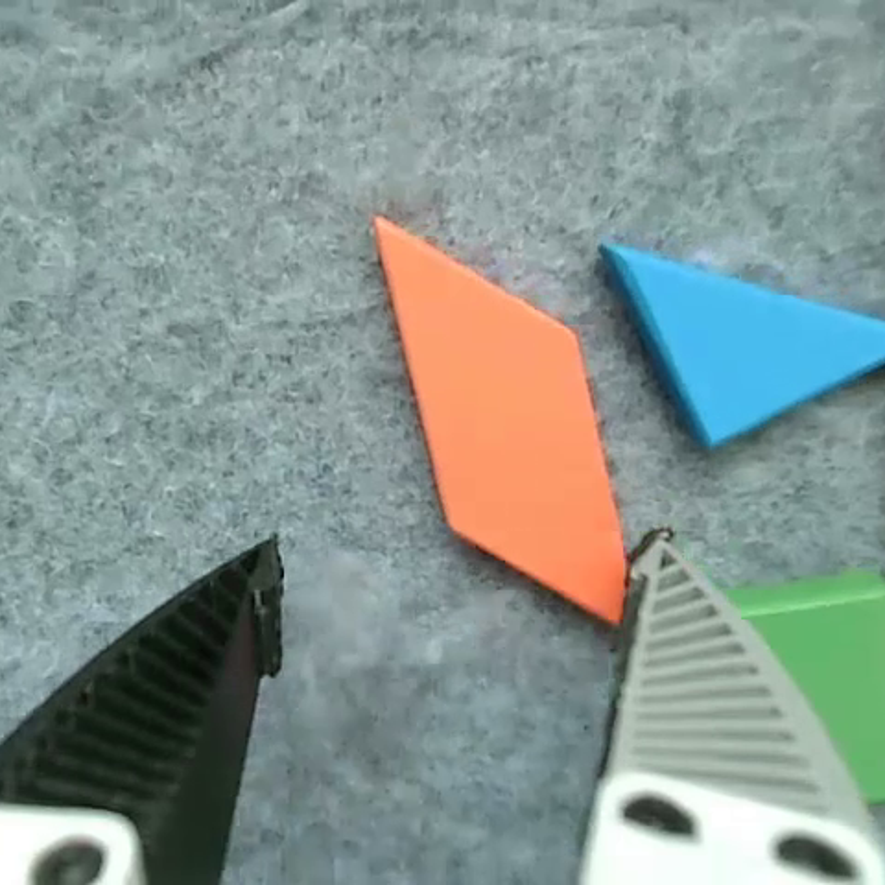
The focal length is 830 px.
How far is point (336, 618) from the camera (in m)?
0.14
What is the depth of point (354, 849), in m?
0.15
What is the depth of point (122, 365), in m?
0.14
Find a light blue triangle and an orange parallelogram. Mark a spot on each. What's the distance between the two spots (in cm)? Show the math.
Light blue triangle: pixel (743, 340), depth ≈ 12.0 cm
Orange parallelogram: pixel (504, 415), depth ≈ 12.5 cm
Gap in the image plane ≈ 3.5 cm
Depth gap = 12.5 − 12.0 = 0.5 cm
Straight-line distance = √(gap in the image plane² + depth gap²) = √(3.5² + 0.5²) = 3.5 cm
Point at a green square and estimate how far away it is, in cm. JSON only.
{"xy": [826, 646], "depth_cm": 12.4}
